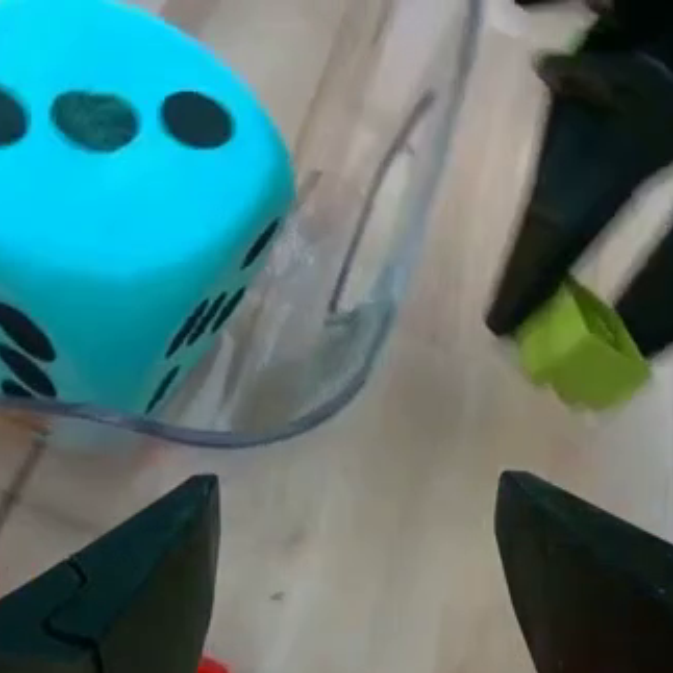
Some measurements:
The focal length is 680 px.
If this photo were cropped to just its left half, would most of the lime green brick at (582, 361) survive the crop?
no
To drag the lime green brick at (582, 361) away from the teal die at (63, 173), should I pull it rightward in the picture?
yes
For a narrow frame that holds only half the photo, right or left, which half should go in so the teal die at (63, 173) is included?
left
